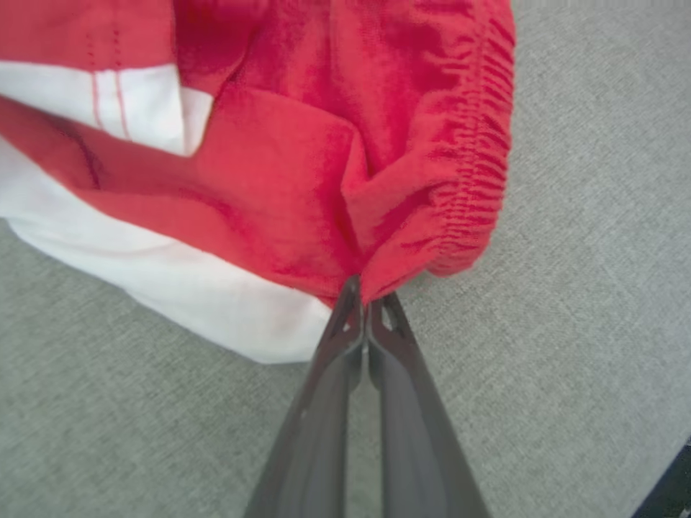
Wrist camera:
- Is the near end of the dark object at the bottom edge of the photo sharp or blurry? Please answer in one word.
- Blurry
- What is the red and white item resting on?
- A plain grey surface
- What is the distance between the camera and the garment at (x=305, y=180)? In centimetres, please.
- 10.0 centimeters
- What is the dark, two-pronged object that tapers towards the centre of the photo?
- A gripper
